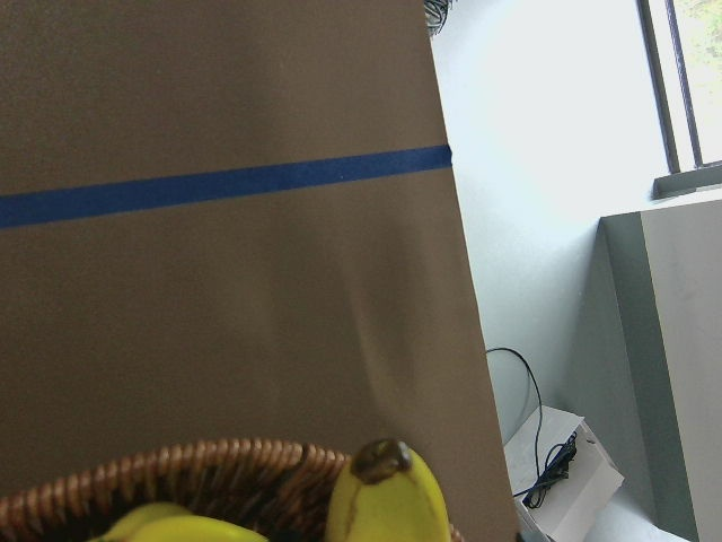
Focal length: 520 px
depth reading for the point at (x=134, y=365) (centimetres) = 17.9
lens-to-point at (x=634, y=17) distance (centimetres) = 134.9
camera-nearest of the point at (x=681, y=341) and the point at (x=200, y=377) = point at (x=200, y=377)
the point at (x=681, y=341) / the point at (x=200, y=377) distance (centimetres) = 124.7
